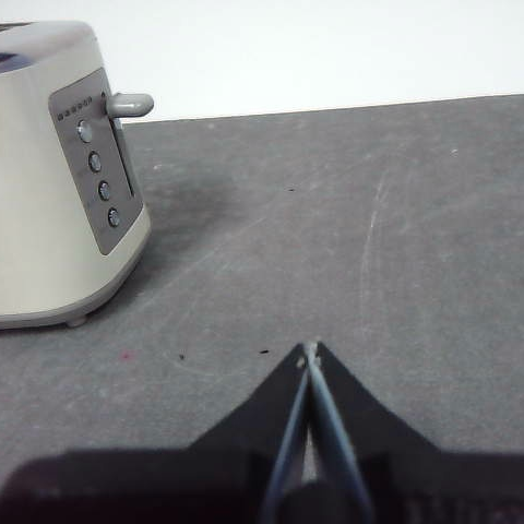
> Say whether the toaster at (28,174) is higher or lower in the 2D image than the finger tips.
The toaster at (28,174) is higher in the 2D image.
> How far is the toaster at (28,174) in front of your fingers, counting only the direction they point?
0.18 m from the fingertips.
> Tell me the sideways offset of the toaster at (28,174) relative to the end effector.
0.16 m left.
